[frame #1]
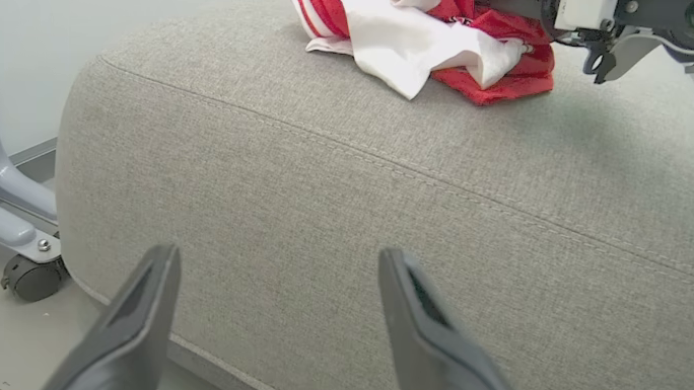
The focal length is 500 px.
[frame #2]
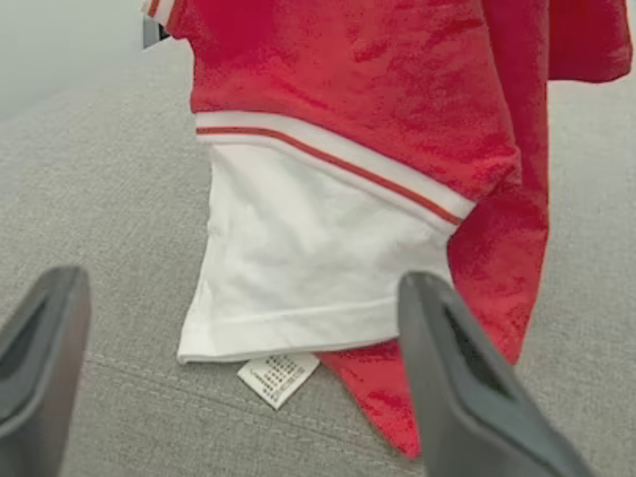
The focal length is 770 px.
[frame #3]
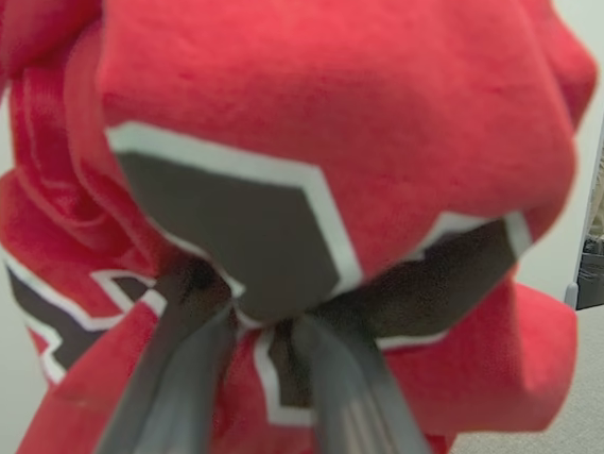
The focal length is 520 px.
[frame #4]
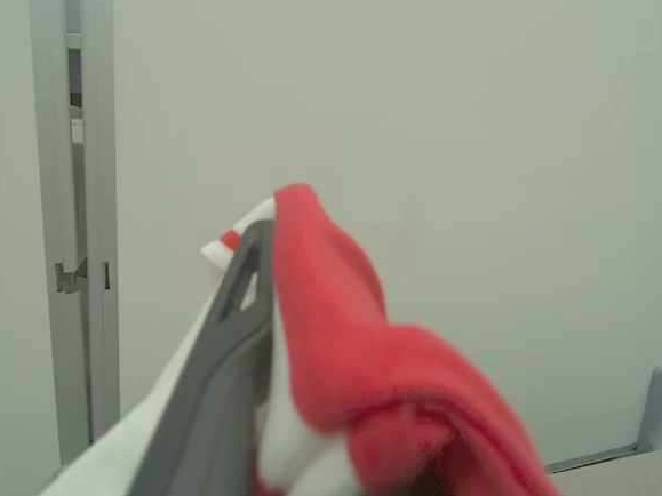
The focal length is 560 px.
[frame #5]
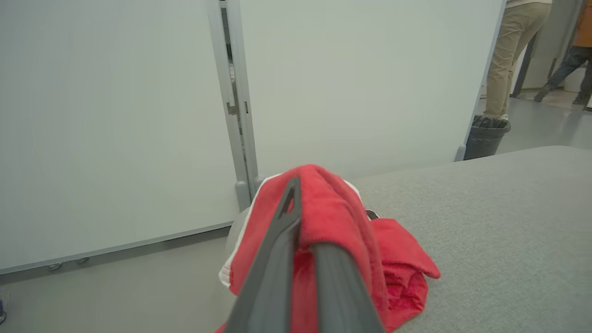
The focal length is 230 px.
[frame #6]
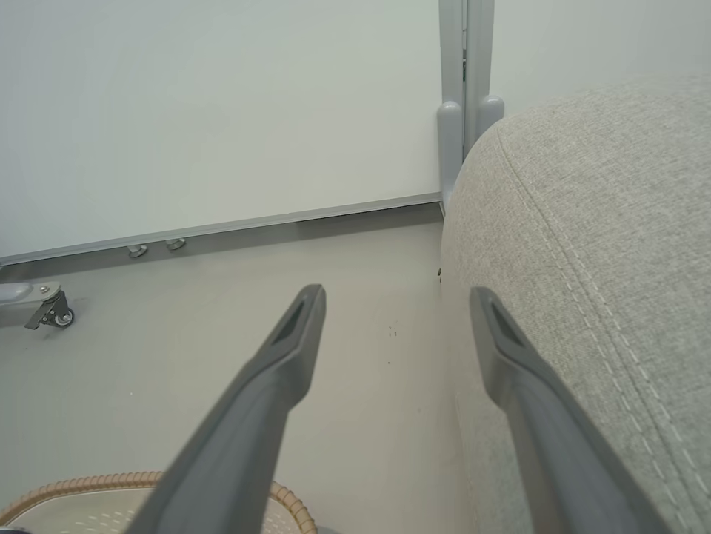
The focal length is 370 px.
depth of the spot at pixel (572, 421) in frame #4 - 106.8cm
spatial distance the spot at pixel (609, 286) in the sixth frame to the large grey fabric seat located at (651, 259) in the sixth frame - 1.8cm
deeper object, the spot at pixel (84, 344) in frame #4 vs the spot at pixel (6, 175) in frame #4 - the spot at pixel (84, 344) in frame #4
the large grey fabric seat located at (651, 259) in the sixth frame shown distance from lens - 12.9cm
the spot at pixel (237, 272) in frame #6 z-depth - 72.0cm
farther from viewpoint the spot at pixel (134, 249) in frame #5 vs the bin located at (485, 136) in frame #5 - the bin located at (485, 136) in frame #5
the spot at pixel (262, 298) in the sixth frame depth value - 65.3cm
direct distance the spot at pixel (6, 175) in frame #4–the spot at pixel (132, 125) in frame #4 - 14.7cm
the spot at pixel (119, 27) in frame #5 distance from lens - 52.7cm
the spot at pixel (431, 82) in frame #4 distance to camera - 75.0cm
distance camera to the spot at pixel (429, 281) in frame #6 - 60.0cm
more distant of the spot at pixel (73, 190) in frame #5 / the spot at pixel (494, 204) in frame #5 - the spot at pixel (73, 190) in frame #5
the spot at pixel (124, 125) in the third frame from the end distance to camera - 60.8cm
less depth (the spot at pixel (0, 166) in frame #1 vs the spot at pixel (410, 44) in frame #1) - the spot at pixel (410, 44) in frame #1
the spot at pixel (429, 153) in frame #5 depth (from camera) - 102.3cm
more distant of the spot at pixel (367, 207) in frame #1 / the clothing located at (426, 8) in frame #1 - the clothing located at (426, 8) in frame #1
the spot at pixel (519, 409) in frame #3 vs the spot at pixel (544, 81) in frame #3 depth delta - 3.3cm
